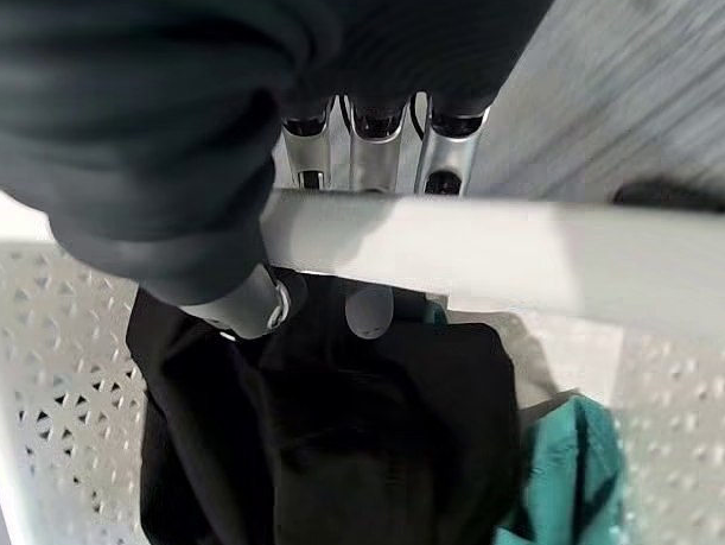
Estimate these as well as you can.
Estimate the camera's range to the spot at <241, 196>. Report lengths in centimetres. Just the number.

6.1

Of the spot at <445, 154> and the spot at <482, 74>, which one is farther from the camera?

spot at <445, 154>

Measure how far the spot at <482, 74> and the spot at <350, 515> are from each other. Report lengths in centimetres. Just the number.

14.0

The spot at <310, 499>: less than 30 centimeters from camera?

Yes

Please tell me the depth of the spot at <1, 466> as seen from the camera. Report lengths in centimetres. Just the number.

13.3

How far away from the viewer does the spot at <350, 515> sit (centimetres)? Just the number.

13.2

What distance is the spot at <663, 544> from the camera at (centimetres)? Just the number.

12.2

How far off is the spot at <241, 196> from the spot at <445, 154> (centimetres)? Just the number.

7.6

